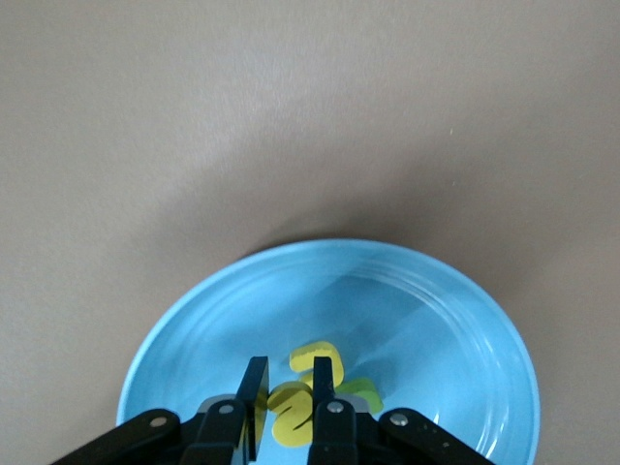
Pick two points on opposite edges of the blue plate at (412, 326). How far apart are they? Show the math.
True span ≈ 16.6 cm
Edge pixels: (158, 322), (531, 363)
Span in pixels = √((531 - 158)² + (363 - 322)²) = 375 px
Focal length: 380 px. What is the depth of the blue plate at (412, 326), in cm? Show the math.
Depth = focal length · true span / span in pixels = 380 · 16.6 / 375 = 16.8 cm
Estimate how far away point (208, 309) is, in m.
0.171
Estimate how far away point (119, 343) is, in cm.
18.5
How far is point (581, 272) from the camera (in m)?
0.192
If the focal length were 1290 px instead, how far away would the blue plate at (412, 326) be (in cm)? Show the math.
Depth = focal length · true span / span in pixels = 1290 · 16.6 / 375 = 57.1 cm
